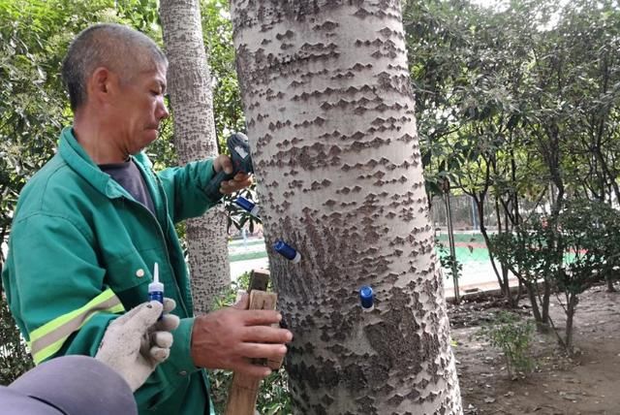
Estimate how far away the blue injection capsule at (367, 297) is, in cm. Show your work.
Opposite edges: (366, 285), (366, 309)
Actual size ~ 5.5 cm
Apparent size = 309 - 285 = 24 px
Focal length ~ 530 px
Depth = focal length * actual size / apparent size = 530 * 5.5 / 24 = 121.5 cm
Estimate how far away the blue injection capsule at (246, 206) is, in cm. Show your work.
Opposite edges: (233, 200), (259, 216)
Actual size ~ 10.3 cm
Apparent size = sqrt((259 - 233)**2 + (216 - 200)**2) = 31 px
Depth = focal length * actual size / apparent size = 530 * 10.3 / 31 = 176.1 cm
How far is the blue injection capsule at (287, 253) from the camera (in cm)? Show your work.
Opposite edges: (274, 243), (300, 260)
Actual size ~ 7.5 cm
Apparent size = sqrt((300 - 274)**2 + (260 - 243)**2) = 31 px
Depth = focal length * actual size / apparent size = 530 * 7.5 / 31 = 128.2 cm
